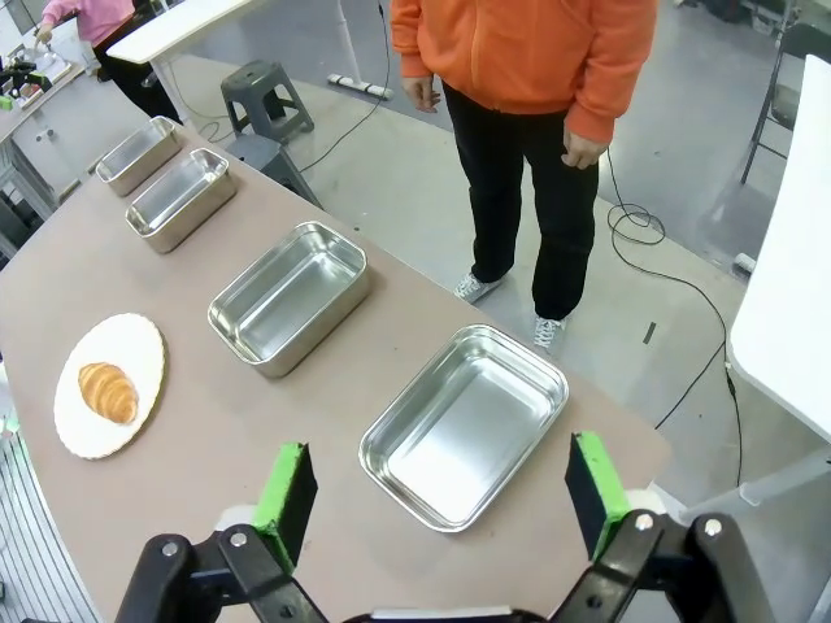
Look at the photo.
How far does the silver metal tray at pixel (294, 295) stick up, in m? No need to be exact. 0.05 m
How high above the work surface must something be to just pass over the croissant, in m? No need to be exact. 0.05 m
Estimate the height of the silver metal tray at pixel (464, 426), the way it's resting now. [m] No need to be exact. 0.05 m
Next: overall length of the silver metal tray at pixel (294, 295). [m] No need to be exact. 0.19 m
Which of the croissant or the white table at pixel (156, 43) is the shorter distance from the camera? the croissant
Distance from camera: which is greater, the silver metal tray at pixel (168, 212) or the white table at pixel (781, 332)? the silver metal tray
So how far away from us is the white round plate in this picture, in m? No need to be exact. 0.59 m
